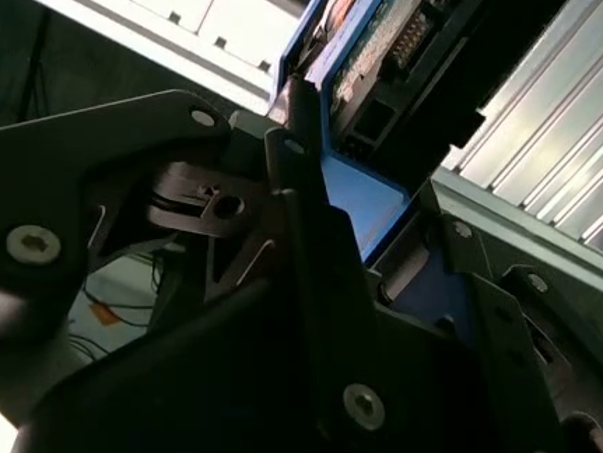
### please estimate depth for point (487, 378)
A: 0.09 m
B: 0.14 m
A

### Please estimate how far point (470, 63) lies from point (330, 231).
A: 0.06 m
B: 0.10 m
A

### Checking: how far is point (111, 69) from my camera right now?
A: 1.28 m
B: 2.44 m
A

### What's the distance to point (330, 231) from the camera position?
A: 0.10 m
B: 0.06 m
A

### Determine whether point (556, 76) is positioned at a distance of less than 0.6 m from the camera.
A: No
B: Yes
B

